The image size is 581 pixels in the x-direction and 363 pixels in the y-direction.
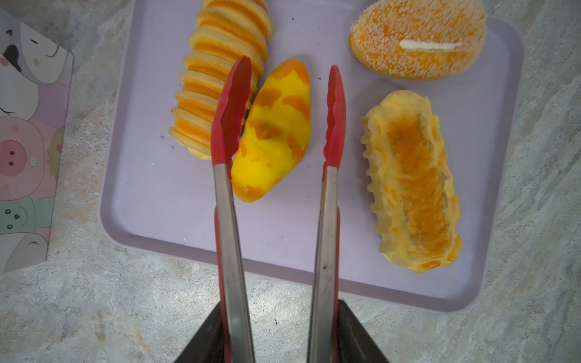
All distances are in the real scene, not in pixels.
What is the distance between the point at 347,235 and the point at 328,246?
12.2 cm

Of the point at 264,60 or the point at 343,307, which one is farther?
the point at 264,60

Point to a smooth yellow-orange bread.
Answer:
(276, 135)

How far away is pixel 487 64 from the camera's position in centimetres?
20.2

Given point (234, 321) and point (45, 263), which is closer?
point (234, 321)

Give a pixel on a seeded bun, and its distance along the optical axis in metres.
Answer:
[418,41], 0.161 metres

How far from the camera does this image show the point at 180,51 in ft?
0.688

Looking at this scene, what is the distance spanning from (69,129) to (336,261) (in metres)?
0.294

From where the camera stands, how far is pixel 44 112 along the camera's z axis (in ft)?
0.650

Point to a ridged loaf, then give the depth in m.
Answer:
(220, 75), 0.171 m

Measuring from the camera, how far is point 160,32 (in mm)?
210

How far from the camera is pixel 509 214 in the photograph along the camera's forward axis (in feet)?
0.676

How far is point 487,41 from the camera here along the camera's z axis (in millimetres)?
202

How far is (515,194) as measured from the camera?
20.6cm

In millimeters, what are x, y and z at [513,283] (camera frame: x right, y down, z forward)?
(238, 82, 206)

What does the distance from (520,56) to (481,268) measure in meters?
0.193

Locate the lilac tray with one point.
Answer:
(175, 213)

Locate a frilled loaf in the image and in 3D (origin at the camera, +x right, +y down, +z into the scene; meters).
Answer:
(415, 201), at (0.108, 0.004, 0.163)

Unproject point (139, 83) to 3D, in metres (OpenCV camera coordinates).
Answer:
(-0.145, -0.109, 0.211)

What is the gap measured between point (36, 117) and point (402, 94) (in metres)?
0.331

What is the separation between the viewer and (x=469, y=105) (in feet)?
0.666

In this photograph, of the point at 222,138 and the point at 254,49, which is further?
the point at 254,49
